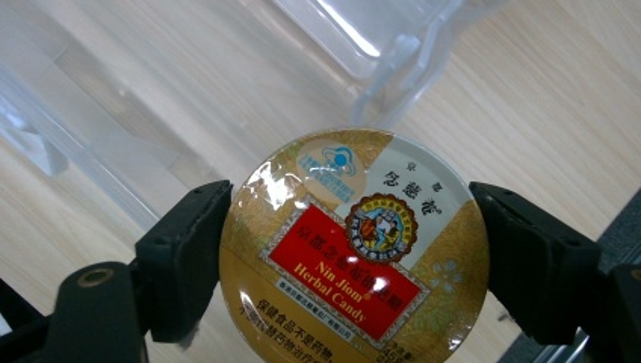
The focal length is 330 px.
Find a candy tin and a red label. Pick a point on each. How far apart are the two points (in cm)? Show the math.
Candy tin: pixel (354, 260), depth ≈ 7.1 cm
Red label: pixel (362, 286), depth ≈ 7.2 cm
Difference in the image plane ≈ 0.6 cm
Depth difference = 7.2 - 7.1 = 0.1 cm
Straight-line distance = √(difference in the image plane² + depth difference²) = √(0.6² + 0.1²) = 0.6 cm
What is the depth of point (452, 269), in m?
0.071
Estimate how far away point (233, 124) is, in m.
0.261
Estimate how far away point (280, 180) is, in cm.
7.1
